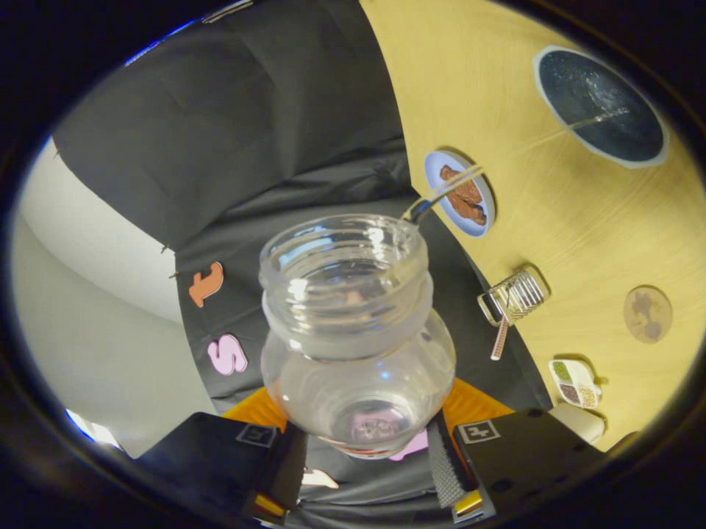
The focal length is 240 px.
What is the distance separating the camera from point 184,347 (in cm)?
175.9

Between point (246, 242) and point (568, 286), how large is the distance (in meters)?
1.155

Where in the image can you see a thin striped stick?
[499,339]

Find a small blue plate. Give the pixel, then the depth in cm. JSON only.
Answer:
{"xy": [459, 192], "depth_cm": 40.2}

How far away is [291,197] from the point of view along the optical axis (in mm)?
994

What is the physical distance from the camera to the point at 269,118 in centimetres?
70.6

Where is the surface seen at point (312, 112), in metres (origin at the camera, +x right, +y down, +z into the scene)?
(-0.166, -0.654, 0.725)

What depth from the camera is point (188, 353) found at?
1.734m

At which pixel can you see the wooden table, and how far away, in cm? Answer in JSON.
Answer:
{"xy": [556, 220], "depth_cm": 21.7}

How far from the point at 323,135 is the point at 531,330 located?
1.005 meters

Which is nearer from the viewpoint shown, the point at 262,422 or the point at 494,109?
the point at 262,422

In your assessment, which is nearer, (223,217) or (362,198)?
(362,198)

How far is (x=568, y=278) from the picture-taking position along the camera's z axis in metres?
0.230

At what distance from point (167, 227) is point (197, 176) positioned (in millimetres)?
432

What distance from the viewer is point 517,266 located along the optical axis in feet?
1.173

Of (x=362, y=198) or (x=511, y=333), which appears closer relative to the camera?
(x=511, y=333)

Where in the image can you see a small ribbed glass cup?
(513,301)

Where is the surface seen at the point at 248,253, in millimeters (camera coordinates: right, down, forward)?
(-478, -63, 1028)

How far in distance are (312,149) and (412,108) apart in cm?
60.1

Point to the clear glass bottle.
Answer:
(356,334)

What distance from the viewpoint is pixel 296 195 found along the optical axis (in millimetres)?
988

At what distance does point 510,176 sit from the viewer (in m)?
0.264

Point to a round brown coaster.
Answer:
(647, 314)
